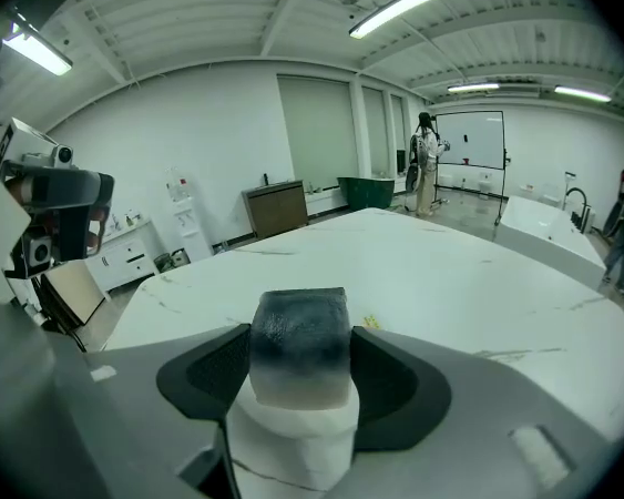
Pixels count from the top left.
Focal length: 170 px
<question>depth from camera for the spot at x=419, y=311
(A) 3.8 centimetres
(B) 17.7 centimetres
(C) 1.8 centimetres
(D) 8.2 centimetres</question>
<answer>B</answer>
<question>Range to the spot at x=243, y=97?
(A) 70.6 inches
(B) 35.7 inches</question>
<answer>A</answer>
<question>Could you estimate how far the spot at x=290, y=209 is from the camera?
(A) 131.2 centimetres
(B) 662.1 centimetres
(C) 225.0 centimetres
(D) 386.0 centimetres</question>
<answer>C</answer>
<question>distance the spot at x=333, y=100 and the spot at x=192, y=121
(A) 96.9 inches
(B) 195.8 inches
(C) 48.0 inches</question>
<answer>A</answer>
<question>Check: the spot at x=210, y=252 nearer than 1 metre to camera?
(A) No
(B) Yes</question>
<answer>A</answer>
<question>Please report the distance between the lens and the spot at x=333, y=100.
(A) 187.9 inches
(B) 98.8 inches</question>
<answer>B</answer>
